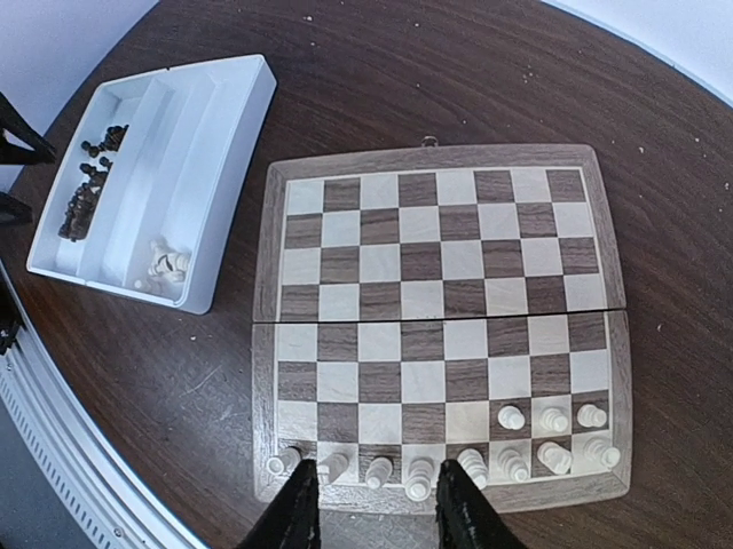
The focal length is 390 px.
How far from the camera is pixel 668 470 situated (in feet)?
0.756

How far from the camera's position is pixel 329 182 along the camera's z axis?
12.43 inches

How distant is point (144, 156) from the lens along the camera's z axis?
0.392m

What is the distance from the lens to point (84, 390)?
331 millimetres

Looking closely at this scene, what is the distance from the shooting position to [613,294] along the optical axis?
255mm

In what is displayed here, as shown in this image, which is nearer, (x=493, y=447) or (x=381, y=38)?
(x=493, y=447)

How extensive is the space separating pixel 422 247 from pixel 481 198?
0.062 meters

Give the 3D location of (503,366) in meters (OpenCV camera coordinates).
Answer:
(0.092, 0.067, 0.256)

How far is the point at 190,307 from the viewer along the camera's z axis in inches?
11.94

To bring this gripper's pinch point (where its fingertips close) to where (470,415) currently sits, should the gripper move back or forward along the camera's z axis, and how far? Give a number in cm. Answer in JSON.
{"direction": "forward", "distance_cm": 15.9}

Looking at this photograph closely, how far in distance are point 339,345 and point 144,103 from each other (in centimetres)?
37.3

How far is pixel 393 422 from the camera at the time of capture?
0.258m

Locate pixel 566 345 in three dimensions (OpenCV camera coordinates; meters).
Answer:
(0.139, 0.054, 0.252)

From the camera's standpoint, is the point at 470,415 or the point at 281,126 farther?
the point at 281,126

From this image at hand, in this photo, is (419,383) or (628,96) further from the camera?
(628,96)

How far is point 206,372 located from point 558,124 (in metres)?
0.398

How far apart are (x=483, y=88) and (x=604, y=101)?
0.427 ft

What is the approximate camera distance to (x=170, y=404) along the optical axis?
0.312 metres

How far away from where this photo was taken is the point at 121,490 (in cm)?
29.5

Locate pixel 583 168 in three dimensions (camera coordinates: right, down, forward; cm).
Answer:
(17.7, -8.6, 28.5)

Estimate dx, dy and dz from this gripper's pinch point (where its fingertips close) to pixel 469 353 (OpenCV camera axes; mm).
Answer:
(66, 3, 170)

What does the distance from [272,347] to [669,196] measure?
38.1 centimetres

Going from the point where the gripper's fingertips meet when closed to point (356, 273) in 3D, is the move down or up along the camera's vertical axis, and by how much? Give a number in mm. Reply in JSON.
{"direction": "up", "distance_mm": 53}

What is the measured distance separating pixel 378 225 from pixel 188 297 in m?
0.165

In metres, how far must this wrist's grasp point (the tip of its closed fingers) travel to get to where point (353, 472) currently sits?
0.185
